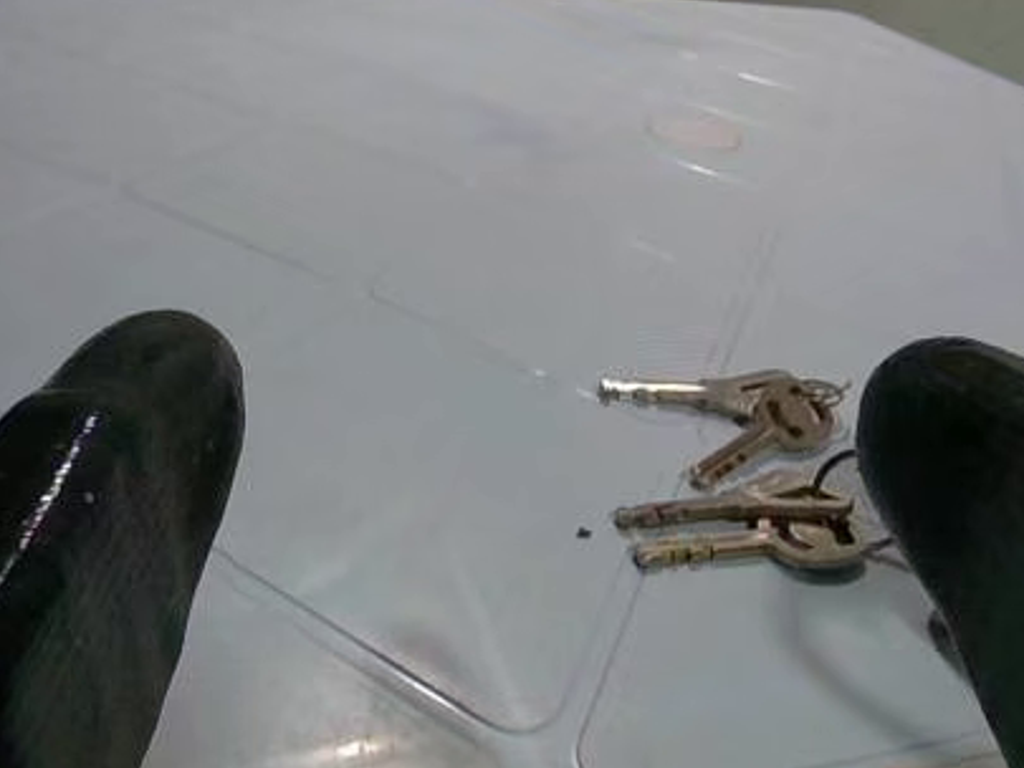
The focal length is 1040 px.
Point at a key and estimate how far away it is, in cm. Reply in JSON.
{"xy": [805, 544], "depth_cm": 22.8}
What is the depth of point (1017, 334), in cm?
35.5
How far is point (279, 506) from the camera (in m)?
0.222
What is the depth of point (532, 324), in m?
0.315
